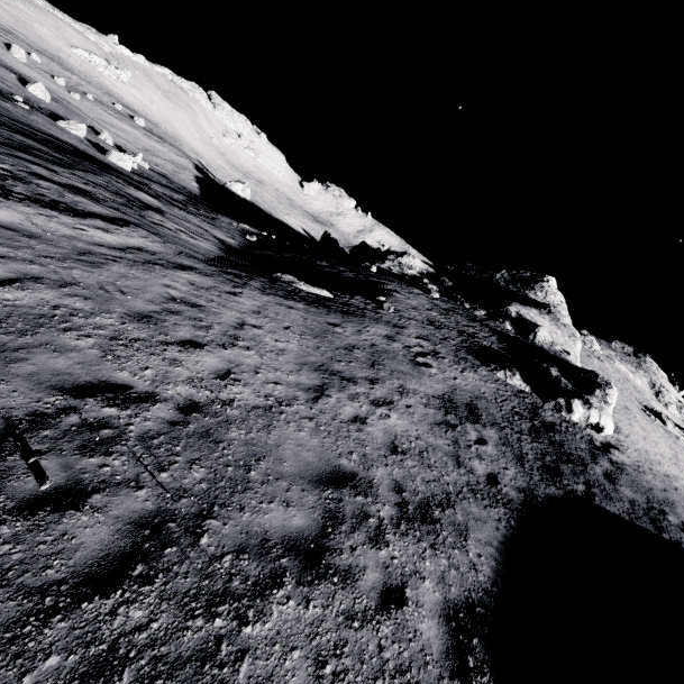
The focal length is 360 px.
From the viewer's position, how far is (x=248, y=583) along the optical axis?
13.1 ft

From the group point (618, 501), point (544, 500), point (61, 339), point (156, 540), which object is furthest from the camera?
point (618, 501)

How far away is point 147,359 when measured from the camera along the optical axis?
6.50 metres

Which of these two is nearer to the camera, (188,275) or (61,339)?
(61,339)

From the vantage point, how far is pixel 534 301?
40.3 meters

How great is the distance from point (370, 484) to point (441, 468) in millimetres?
2795

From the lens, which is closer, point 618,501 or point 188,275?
point 188,275

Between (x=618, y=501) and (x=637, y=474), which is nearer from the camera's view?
(x=618, y=501)

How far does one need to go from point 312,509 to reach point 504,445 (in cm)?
885

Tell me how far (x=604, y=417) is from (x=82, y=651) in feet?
71.5

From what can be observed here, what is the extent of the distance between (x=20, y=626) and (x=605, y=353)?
183ft

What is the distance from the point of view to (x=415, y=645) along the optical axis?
14.4 feet

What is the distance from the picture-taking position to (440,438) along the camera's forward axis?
10074mm

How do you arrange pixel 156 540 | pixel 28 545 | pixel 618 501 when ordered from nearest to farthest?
pixel 28 545 → pixel 156 540 → pixel 618 501

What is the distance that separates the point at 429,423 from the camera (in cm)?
1049

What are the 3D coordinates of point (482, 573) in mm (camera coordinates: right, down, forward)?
(2369, 3901, 6160)

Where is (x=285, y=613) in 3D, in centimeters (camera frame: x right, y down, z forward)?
(-61, 291, 391)

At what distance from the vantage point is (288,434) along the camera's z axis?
671cm

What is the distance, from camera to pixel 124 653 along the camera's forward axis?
3.06 m

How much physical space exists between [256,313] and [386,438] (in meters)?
5.43

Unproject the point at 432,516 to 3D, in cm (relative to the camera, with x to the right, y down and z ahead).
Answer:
(171, 327, 684)

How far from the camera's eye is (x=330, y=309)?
15801 millimetres

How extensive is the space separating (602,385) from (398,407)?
65.2ft
